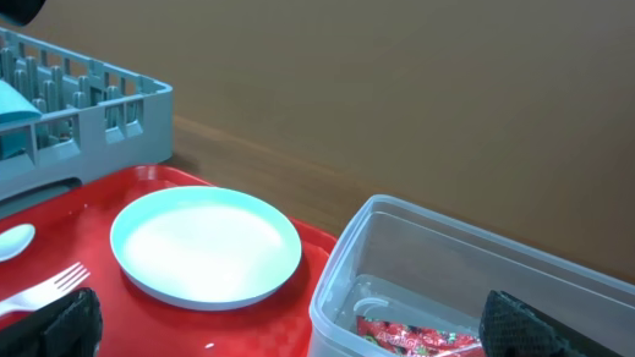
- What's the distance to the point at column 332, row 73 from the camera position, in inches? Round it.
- Around 23 in.
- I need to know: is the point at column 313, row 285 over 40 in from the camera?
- no
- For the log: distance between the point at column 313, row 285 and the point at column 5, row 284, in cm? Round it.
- About 26 cm, straight-line.
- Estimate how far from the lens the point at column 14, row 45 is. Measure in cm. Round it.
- About 60 cm.
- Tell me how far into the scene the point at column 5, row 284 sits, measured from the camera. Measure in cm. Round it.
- Looks like 30 cm.
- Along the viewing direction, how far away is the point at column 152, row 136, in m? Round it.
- About 0.51 m.
